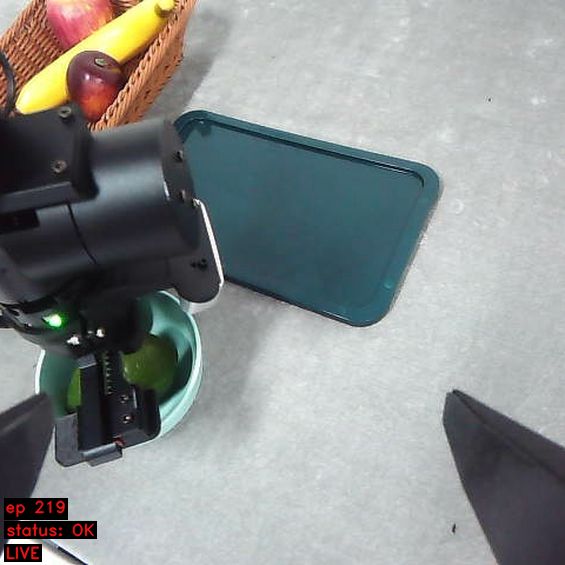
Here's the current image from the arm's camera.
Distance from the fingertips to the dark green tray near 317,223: 35.1 cm.
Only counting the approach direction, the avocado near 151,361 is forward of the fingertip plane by 22.1 cm.
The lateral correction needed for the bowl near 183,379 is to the left.
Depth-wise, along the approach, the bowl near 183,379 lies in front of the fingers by 23.6 cm.
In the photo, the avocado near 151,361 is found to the left of the gripper.
